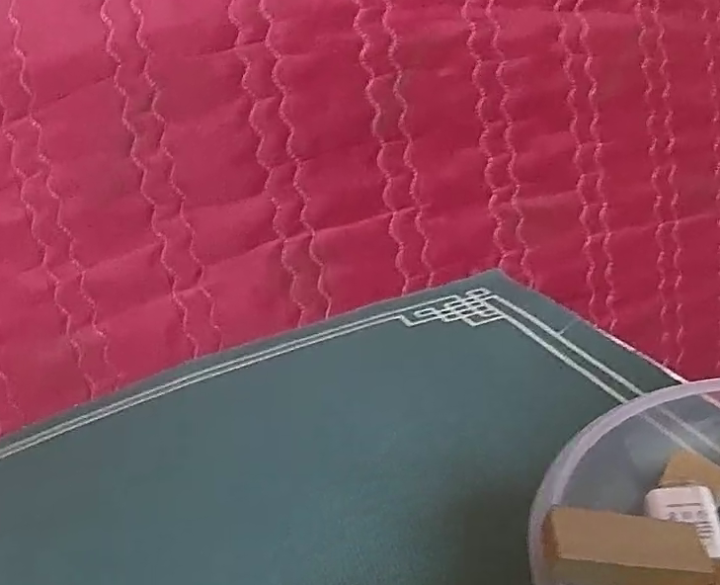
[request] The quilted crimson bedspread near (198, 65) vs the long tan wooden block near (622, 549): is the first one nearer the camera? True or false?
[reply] false
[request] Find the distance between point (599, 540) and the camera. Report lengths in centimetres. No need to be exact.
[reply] 18 cm
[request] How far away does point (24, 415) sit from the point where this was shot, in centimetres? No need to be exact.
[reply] 49 cm
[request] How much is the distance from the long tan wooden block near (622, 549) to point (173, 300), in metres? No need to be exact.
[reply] 0.43 m
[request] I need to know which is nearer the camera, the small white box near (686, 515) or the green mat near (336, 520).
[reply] the small white box
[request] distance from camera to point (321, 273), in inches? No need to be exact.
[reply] 22 in
